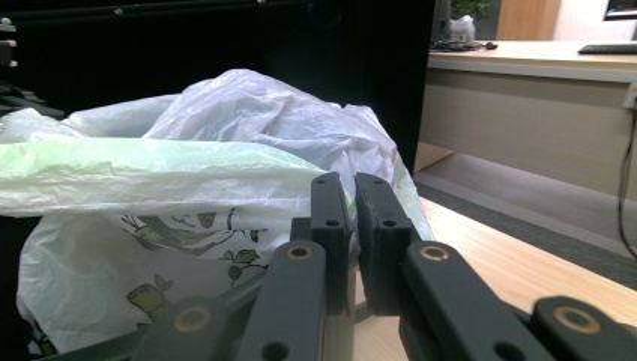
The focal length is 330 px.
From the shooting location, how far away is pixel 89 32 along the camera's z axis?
1.04m

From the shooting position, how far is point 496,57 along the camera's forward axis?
1.45 meters

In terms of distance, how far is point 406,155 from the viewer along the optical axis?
1642 millimetres

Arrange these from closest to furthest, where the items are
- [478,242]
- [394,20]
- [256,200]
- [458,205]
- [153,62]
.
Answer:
1. [256,200]
2. [478,242]
3. [153,62]
4. [394,20]
5. [458,205]

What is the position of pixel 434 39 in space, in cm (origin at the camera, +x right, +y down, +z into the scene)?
(65.7, -78.4, 182.5)

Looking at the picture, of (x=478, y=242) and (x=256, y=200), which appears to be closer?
(x=256, y=200)

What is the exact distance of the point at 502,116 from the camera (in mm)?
1505

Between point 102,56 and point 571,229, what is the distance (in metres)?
2.05

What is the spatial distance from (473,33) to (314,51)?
0.88 metres

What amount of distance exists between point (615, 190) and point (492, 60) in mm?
715

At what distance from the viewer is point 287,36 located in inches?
59.87

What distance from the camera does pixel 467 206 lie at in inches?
68.65

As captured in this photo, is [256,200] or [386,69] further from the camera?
[386,69]

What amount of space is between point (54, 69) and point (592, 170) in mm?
1976

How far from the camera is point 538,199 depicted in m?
1.72

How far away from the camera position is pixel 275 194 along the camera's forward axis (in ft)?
0.45

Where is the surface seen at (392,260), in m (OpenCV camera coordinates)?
(0.018, 0.020, 0.079)

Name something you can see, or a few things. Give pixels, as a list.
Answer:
- printed plastic bag (150,277)
